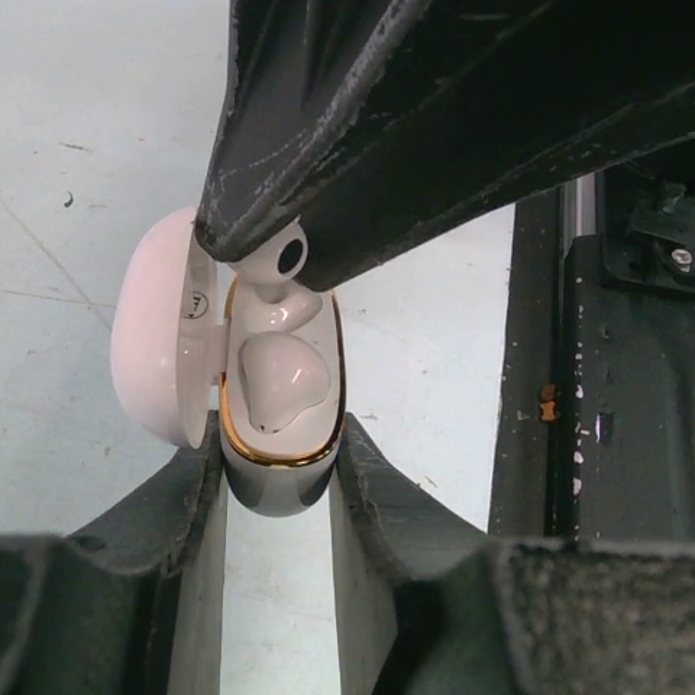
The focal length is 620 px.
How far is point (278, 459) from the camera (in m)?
0.104
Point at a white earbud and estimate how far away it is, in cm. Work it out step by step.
Position in the image: (285, 377)
Edges: (273, 332), (294, 418)
Size in the image = √((294 - 273)² + (418 - 332)²) = 89 px
Actual size ≈ 1.5 cm
Depth = focal length × actual size / size in the image = 620 × 1.5 / 89 = 10.4 cm
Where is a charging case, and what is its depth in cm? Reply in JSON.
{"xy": [175, 348], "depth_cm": 9.8}
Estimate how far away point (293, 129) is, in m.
0.088
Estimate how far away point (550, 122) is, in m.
0.086
